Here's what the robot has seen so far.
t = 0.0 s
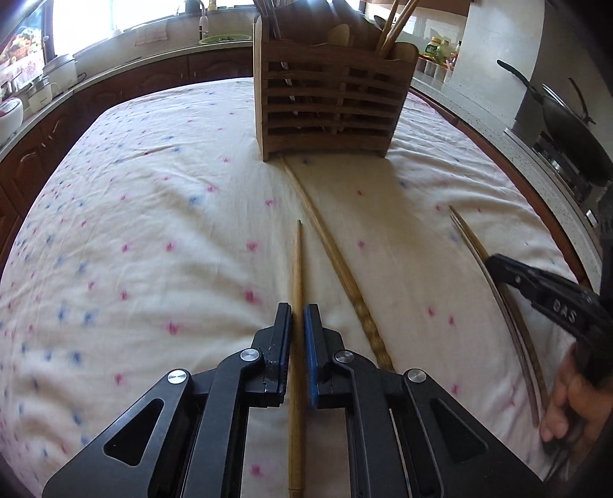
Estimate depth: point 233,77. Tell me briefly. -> 0.929 meters or so.
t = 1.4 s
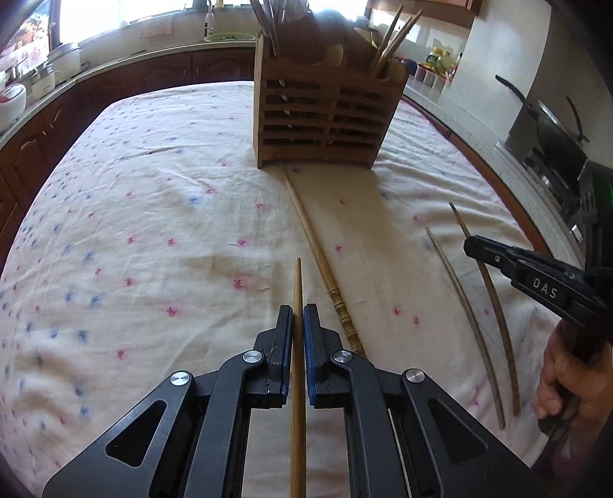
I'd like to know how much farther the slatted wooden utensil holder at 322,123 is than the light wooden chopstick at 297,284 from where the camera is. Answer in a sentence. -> My estimate is 0.059 meters.
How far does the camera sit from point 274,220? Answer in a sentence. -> I'd say 0.192 meters.
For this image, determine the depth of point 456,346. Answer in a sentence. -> Its depth is about 0.146 meters.
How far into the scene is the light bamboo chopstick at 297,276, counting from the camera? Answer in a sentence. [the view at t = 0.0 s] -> I'd estimate 0.139 meters.
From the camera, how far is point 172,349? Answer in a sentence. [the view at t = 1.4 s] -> It's roughly 0.121 meters from the lens.
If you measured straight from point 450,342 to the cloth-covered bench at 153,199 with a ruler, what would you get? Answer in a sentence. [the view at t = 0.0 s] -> I'd say 0.245 meters.
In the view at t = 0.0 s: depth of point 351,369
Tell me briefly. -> Approximately 0.071 meters.
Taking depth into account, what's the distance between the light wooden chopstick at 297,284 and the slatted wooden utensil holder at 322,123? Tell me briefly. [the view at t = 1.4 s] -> approx 0.159 meters
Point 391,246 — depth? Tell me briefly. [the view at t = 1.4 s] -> Estimated at 0.196 meters.
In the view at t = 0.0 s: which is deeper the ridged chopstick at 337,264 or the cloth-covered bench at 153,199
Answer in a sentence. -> The cloth-covered bench is further.
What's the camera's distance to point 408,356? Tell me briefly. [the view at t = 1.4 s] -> Close to 0.139 meters.
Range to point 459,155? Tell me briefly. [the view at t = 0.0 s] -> Somewhere near 0.287 meters.
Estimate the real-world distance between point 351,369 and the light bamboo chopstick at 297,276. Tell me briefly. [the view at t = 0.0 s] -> About 0.075 meters, straight-line.
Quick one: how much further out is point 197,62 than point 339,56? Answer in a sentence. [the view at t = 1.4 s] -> It's 0.662 meters farther away.
